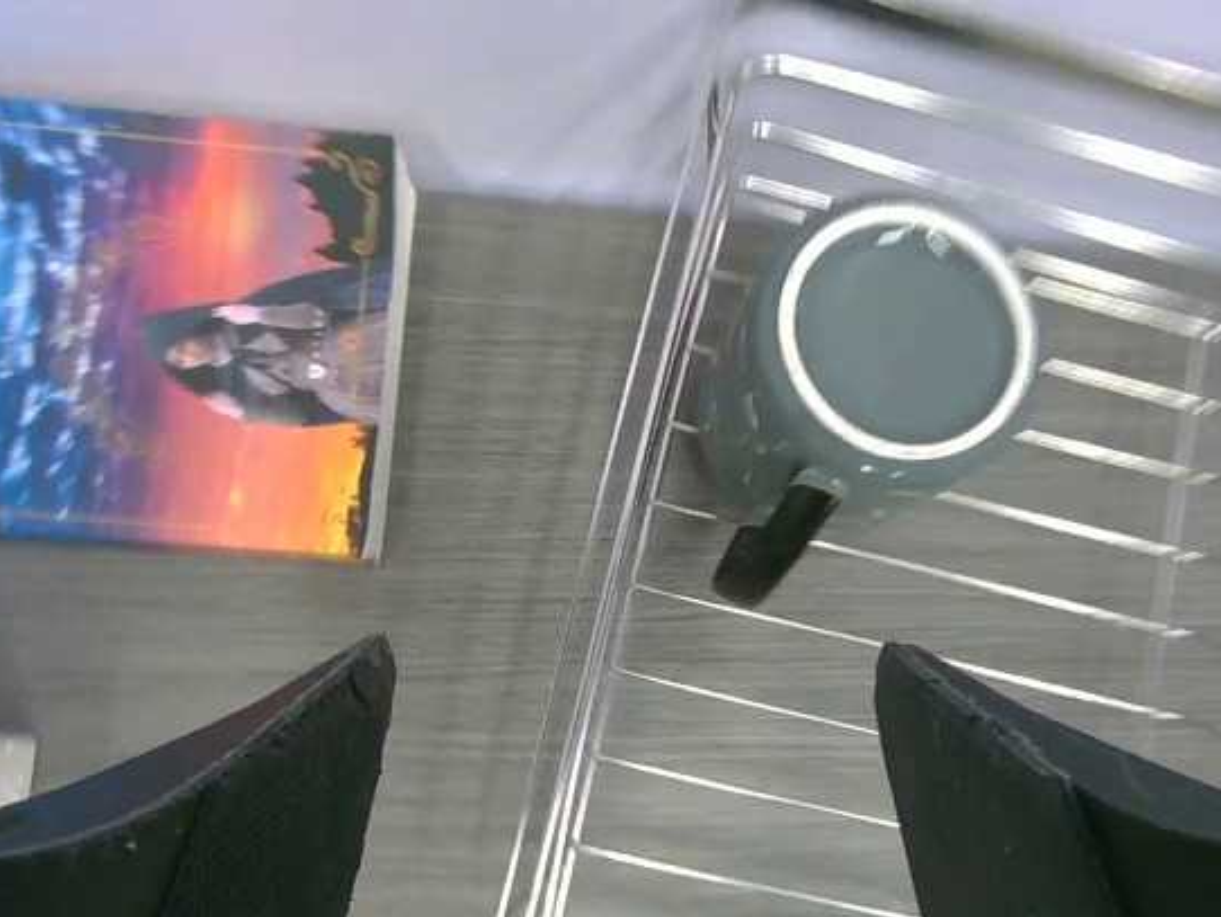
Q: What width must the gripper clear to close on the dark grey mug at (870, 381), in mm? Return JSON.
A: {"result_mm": 72}
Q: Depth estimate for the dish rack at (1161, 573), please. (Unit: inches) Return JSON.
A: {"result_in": 14.0}
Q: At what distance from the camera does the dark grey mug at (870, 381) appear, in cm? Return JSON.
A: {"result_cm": 23.3}
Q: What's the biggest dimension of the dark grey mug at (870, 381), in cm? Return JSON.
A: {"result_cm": 10.8}
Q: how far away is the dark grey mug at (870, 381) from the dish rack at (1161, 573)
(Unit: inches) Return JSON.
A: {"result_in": 7.9}
